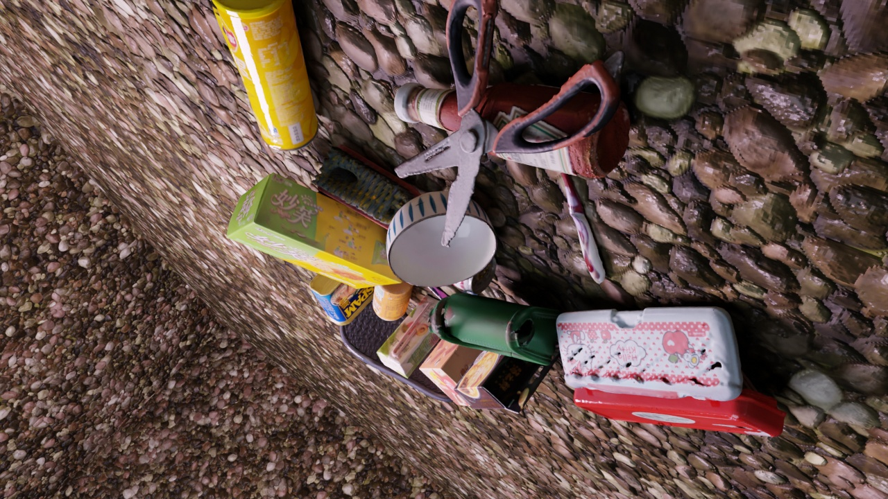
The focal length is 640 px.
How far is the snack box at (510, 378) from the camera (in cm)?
82.5
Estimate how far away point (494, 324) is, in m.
0.70
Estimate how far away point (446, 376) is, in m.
0.99
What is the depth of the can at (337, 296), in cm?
106.3
